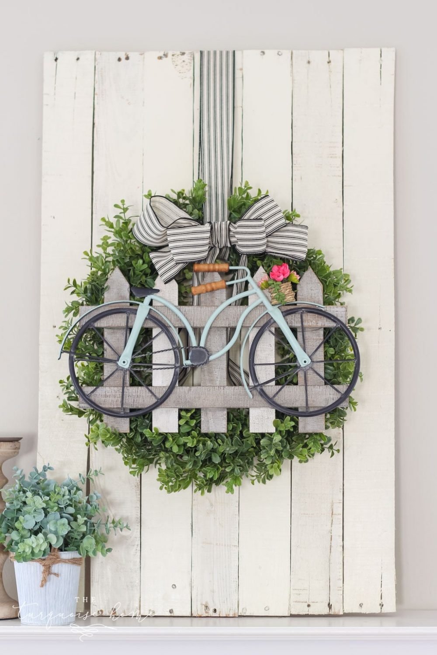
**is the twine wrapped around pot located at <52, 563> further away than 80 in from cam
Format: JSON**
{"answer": false}

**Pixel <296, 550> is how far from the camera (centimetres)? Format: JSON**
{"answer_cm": 171.0}

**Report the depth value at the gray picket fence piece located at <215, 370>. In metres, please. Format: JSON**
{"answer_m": 1.663}

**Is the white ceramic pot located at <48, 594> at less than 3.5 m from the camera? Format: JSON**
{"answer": true}

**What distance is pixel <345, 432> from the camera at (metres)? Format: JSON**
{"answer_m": 1.733}

